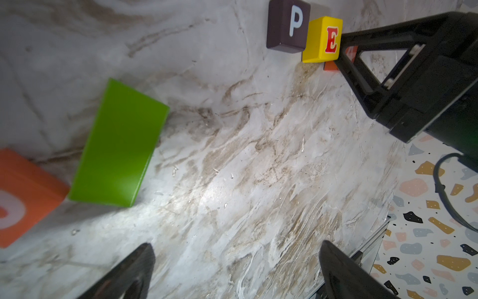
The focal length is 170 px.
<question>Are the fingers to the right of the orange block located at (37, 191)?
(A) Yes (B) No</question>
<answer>(A) Yes</answer>
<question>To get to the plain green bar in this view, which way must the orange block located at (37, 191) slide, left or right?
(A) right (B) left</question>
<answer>(A) right</answer>
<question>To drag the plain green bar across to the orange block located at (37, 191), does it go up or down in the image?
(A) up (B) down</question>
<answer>(B) down</answer>
